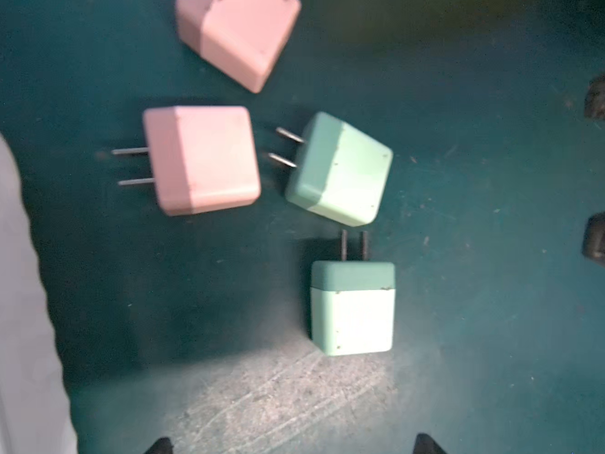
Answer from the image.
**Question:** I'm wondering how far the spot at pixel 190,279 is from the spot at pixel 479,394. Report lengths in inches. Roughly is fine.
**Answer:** 8

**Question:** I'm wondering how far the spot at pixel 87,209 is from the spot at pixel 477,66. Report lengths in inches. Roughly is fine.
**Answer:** 10

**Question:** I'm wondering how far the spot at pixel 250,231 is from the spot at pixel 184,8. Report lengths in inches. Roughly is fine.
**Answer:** 4

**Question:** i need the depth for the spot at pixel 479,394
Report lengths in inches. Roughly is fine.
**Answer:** 8

